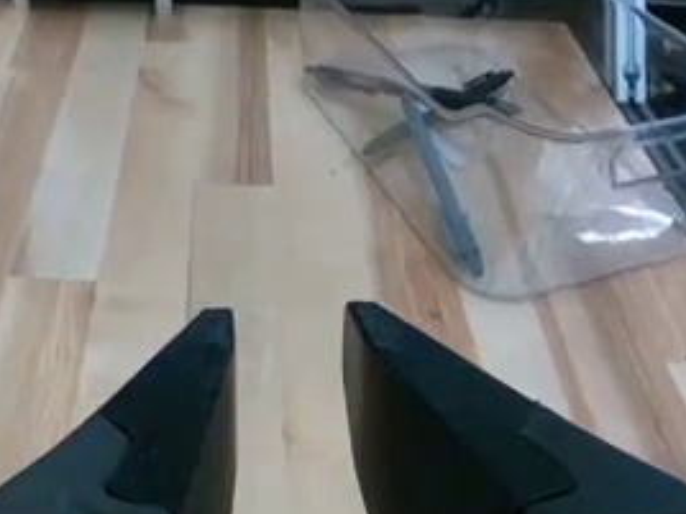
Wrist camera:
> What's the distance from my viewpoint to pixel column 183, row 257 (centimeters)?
roughly 42.3 cm
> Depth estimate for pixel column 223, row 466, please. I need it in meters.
roughly 0.082 m
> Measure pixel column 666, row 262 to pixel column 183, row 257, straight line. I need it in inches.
roughly 10.2 in
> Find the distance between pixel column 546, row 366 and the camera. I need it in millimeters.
roughly 407 mm
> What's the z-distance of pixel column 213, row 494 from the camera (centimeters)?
roughly 7.5 cm
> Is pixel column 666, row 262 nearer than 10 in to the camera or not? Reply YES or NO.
NO
